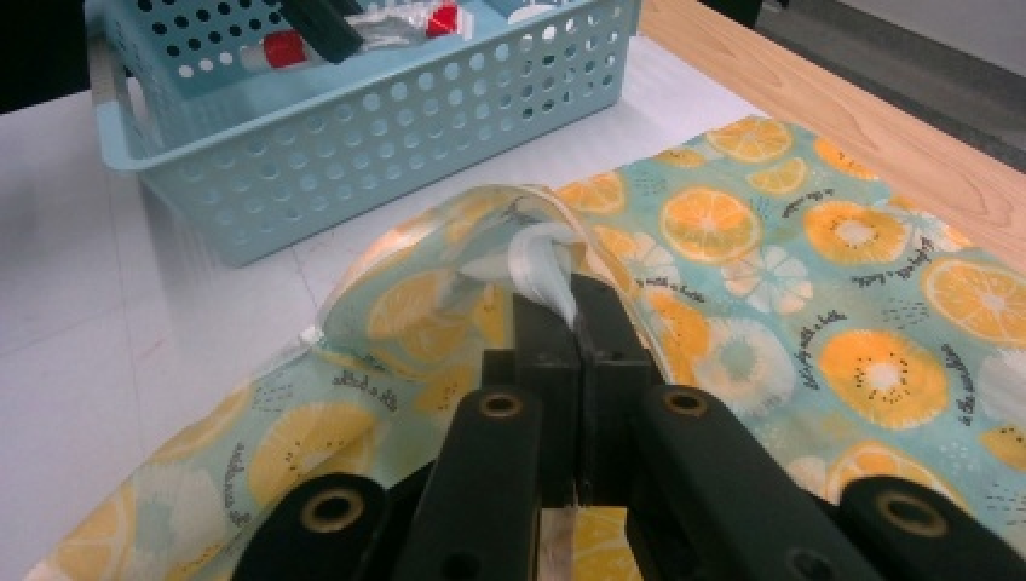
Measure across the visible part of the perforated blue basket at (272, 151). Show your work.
Actual size ≈ 23.1 cm
Edge pixels: (100, 133), (545, 133)
Size in pixels = 545 - 100 = 445 px
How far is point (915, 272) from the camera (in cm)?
24.1
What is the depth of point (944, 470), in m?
0.198
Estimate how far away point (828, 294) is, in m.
0.247
